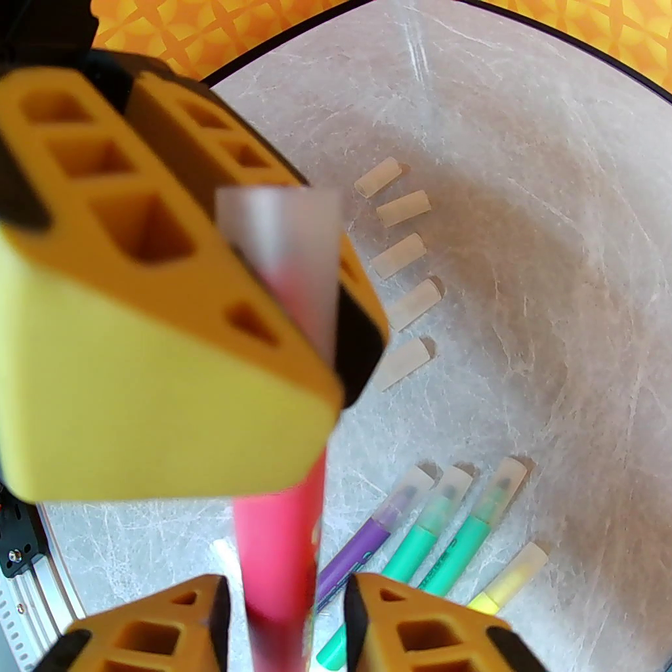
If this image were rotated 180 degrees, which side of the gripper would the yellow marker located at <529, 561> be on, right or left?
Left
From the camera's view, is it untrue that the yellow marker located at <529, 561> is not to the right of the purple marker located at <416, 483>?
Yes
